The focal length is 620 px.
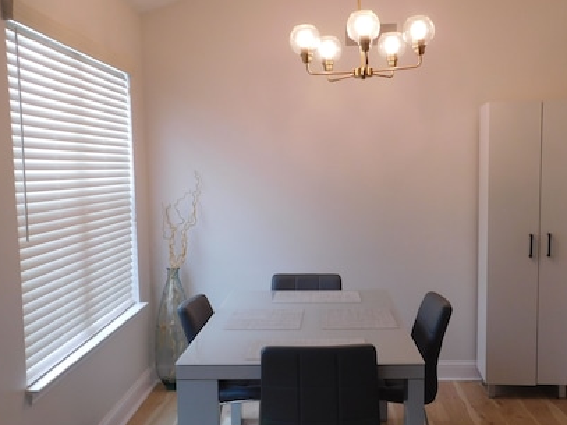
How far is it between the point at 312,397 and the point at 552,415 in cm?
224

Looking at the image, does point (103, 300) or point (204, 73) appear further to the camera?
point (204, 73)

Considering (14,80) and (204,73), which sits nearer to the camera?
(14,80)

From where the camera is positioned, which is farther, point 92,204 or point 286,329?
point 92,204

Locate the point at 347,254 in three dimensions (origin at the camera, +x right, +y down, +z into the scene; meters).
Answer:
(0.45, 0.30, 4.37)

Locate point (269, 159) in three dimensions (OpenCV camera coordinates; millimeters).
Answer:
(-96, -368, 4361)

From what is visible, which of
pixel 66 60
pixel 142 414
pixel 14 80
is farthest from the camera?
pixel 142 414

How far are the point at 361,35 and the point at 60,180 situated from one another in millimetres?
1546

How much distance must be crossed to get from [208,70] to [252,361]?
263 cm

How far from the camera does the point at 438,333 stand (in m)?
2.70

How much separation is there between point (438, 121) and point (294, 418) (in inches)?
105

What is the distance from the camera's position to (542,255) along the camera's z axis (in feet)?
12.9

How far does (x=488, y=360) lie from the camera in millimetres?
4021

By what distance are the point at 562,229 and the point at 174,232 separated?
2591mm

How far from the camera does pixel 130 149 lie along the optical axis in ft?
13.5

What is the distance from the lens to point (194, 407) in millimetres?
2268

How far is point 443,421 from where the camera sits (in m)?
3.63

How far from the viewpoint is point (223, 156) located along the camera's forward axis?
4.38 metres

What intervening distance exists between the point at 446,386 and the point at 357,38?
268 cm

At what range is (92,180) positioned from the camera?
341 cm

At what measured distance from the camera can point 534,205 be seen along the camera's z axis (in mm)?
3925

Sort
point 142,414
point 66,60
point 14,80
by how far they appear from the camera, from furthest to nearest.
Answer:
point 142,414 > point 66,60 > point 14,80

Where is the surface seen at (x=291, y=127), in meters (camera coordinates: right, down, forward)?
(0.06, -0.59, 4.34)
